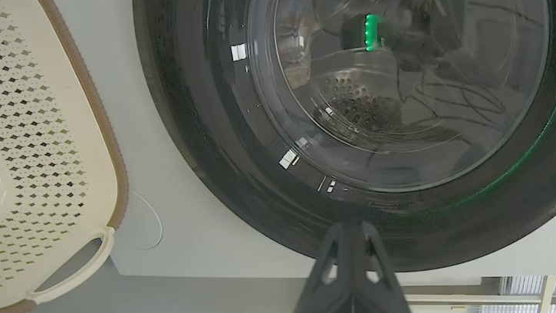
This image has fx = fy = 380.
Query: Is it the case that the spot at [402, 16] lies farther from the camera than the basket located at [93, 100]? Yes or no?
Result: no
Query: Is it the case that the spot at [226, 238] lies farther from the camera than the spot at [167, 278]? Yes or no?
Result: no
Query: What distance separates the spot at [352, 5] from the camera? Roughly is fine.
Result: About 356 mm from the camera.
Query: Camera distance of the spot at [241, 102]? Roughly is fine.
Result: 382 mm or so.
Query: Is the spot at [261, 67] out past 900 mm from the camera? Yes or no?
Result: no
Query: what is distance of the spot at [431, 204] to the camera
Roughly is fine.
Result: 366 mm, roughly.
